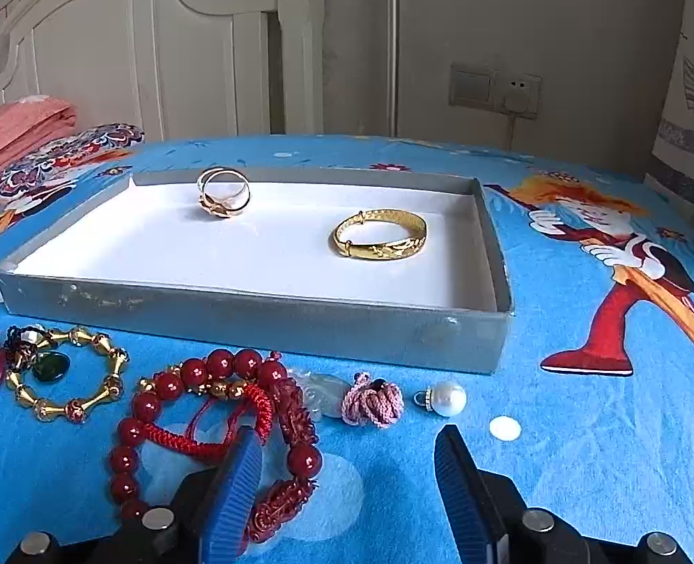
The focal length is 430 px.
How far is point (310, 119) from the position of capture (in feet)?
2.767

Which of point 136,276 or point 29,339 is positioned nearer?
point 29,339

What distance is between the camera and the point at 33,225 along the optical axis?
35.1 centimetres

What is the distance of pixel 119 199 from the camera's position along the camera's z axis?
1.071 ft

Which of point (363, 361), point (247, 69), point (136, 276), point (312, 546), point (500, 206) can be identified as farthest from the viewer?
point (247, 69)

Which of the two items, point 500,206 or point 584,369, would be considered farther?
point 500,206

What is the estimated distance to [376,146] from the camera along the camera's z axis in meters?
0.493

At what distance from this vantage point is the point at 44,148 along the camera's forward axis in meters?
0.766

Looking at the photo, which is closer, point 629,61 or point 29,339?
point 29,339

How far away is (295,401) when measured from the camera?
141 mm

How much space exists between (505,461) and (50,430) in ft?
0.608

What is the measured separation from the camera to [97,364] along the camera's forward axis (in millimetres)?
181

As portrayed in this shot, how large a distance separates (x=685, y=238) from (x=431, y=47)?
605 mm

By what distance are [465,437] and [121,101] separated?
122.5 centimetres

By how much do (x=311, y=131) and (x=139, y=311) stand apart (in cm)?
74.4

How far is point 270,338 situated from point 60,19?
1430 millimetres

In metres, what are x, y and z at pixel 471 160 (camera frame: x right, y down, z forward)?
(0.141, -0.141, 0.466)

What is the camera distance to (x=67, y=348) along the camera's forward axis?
0.191 meters

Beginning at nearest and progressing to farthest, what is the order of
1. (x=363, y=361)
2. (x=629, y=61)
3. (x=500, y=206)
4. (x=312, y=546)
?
1. (x=312, y=546)
2. (x=363, y=361)
3. (x=500, y=206)
4. (x=629, y=61)

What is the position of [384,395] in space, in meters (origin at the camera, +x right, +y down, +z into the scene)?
(0.013, 0.039, 0.143)

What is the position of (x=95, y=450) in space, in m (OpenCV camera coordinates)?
(-0.099, 0.063, 0.138)

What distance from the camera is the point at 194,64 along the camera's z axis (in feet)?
2.895

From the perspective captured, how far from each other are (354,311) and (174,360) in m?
0.086
